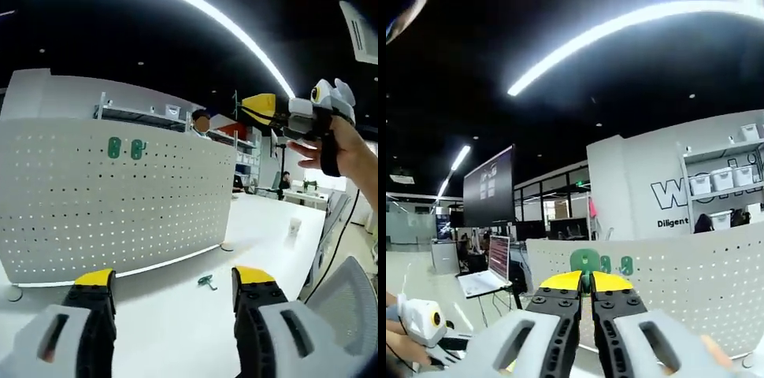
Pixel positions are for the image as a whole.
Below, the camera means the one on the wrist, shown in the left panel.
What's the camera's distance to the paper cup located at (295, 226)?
Approximately 71.7 cm.
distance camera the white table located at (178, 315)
Maybe 26.2 cm.
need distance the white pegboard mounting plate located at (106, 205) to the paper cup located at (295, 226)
Best guess: 84.5 cm.
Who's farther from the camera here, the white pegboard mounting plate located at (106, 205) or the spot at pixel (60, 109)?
The spot at pixel (60, 109), I'd say.
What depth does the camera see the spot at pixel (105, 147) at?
Looks like 29.6 cm.
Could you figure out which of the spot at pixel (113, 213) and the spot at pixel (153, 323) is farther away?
the spot at pixel (113, 213)
